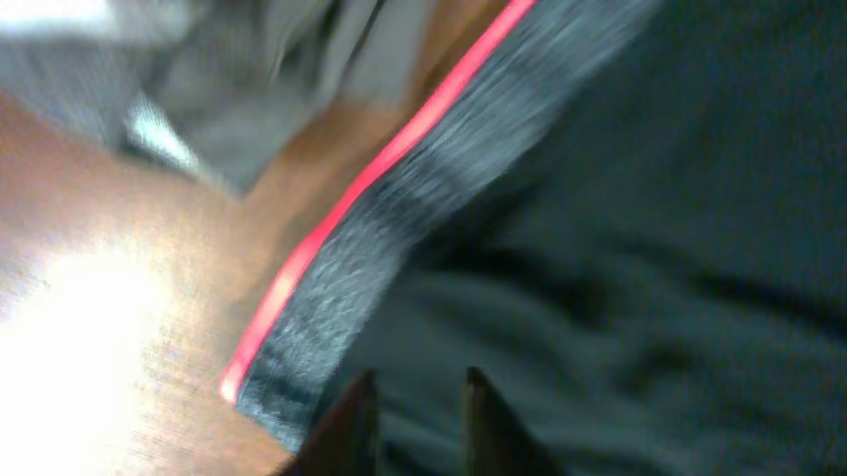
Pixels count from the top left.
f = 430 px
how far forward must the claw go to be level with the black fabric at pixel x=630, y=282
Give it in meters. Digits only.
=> 0.10
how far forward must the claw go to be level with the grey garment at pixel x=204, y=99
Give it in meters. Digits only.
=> 0.09
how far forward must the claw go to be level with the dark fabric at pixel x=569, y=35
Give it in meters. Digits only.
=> 0.13
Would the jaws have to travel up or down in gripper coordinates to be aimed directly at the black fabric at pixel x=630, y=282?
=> down
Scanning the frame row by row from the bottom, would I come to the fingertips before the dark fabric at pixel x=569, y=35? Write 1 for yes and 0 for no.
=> 1
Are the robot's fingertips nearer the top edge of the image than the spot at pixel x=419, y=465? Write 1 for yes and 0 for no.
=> 1
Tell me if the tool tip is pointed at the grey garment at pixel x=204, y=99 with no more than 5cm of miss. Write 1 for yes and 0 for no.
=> 0
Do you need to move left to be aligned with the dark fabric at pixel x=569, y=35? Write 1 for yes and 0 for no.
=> 0
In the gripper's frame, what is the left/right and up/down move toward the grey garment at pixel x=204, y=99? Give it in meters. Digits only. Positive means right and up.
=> [-0.08, 0.05]
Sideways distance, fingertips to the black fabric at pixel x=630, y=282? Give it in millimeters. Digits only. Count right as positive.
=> 98
